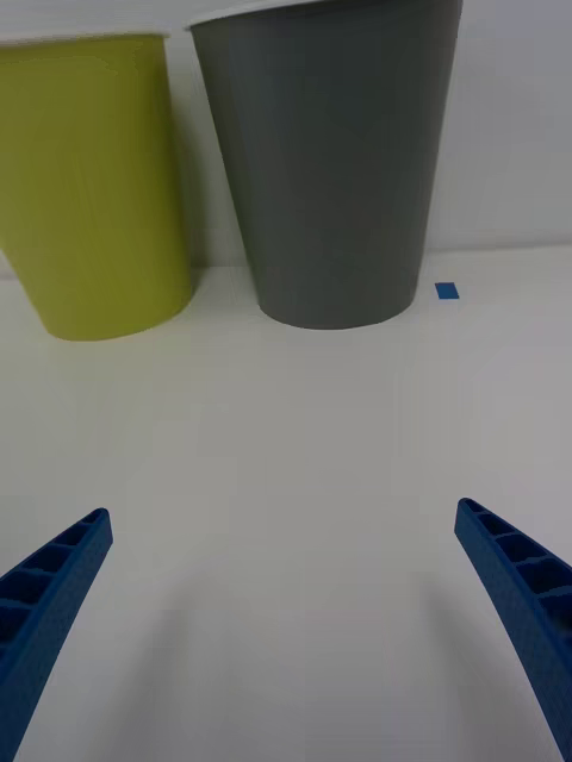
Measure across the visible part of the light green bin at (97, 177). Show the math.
Physical size ~ 23.0 cm
Edge pixels: (75, 39), (102, 340)
Size in pixels = sqrt((102 - 75)**2 + (340 - 39)**2) = 302 px
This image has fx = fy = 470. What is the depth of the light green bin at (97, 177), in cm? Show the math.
Depth = focal length * physical size / size in pixels = 470 * 23.0 / 302 = 35.8 cm
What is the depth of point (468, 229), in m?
0.521
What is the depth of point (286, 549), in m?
0.233
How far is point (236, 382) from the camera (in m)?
0.358
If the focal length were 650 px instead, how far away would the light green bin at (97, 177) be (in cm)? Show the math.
Depth = focal length * physical size / size in pixels = 650 * 23.0 / 302 = 49.5 cm
